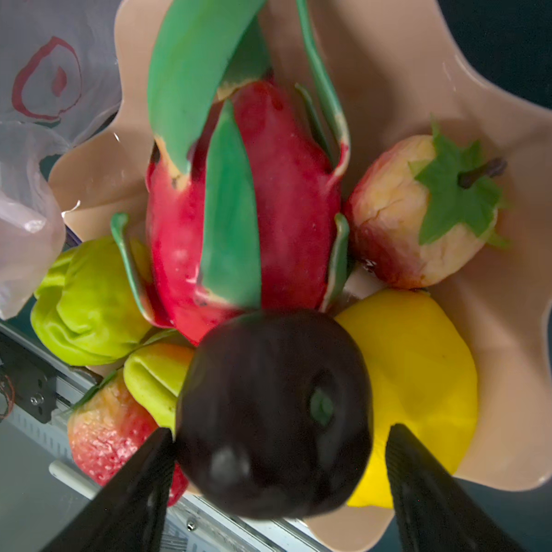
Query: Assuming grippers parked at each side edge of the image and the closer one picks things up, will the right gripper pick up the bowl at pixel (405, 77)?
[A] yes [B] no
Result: A
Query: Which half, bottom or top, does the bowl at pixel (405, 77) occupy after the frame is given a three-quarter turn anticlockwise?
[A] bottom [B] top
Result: A
